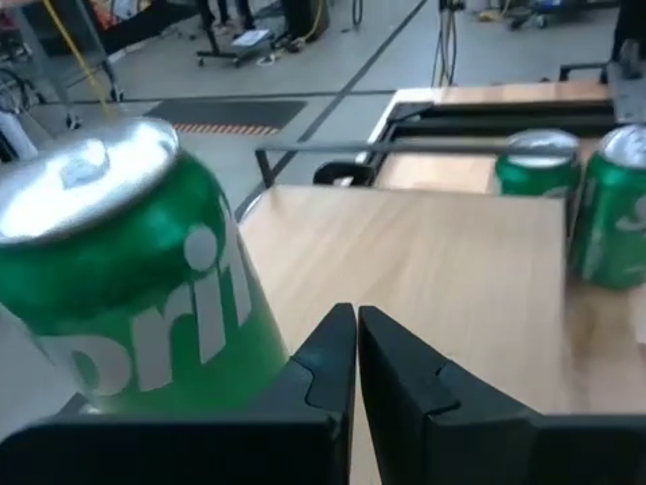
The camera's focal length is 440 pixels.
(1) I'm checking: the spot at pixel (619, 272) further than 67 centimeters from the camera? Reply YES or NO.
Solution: NO
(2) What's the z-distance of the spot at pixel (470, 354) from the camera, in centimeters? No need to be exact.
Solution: 19 centimeters
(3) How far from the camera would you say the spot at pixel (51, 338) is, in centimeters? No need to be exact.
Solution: 10 centimeters
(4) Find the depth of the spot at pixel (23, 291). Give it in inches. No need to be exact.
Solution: 4 inches
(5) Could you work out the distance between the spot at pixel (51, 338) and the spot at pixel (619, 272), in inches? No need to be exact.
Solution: 16 inches
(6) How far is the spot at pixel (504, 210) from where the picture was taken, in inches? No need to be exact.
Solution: 10 inches
